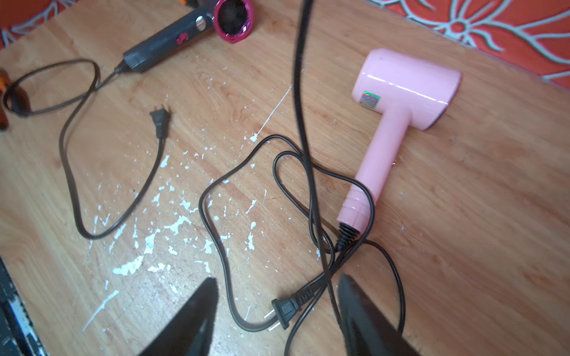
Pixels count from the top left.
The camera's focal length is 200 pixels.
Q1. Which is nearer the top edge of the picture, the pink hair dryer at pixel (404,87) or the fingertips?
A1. The pink hair dryer at pixel (404,87) is nearer the top of the picture than the fingertips.

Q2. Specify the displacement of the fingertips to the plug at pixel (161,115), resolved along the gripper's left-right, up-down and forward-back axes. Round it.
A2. Should be 19 cm left, 2 cm up and 26 cm forward.

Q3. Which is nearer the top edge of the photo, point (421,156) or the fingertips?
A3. Point (421,156) is nearer the top of the photo than the fingertips.

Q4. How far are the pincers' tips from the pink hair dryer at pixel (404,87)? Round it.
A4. Around 27 cm, I'd say.

